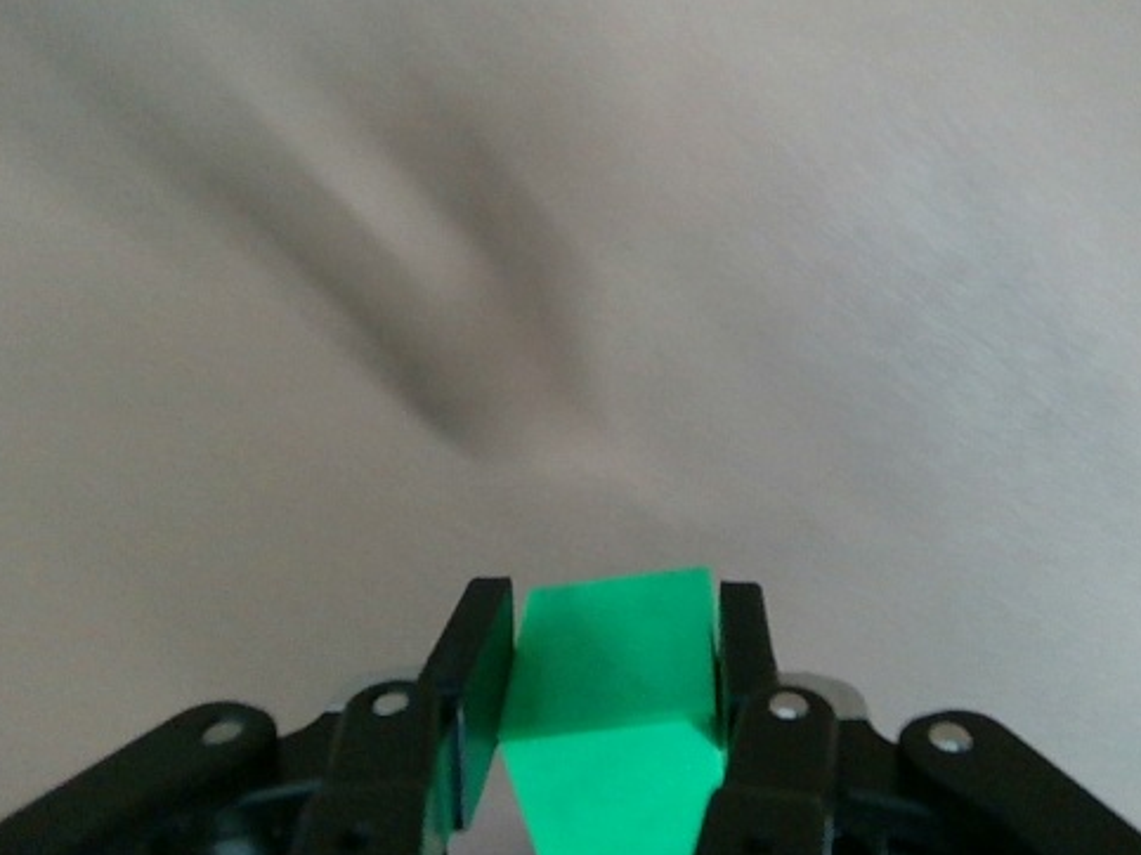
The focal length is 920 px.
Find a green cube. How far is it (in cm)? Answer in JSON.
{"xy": [608, 723], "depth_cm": 13.2}
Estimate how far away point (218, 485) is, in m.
0.231
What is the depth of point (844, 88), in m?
0.192
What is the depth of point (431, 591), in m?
0.246
